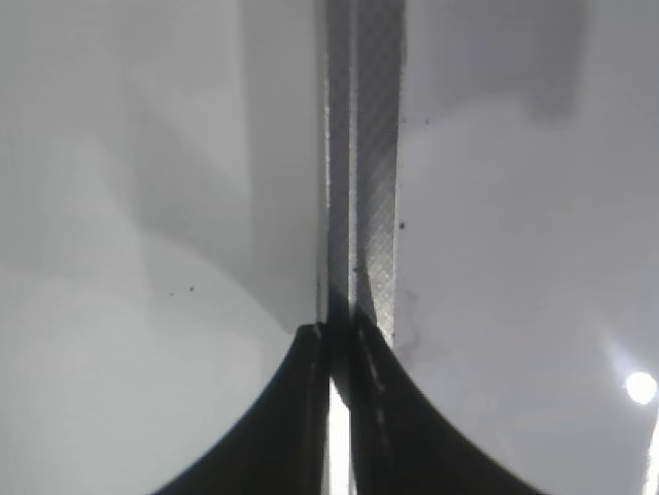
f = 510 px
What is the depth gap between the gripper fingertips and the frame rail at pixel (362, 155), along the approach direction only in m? 0.014 m
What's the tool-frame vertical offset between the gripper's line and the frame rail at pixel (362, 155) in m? up 0.051 m
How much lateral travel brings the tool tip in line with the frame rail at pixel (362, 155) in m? right 0.005 m
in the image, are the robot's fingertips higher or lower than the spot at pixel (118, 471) higher
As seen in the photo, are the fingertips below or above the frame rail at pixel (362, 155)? below
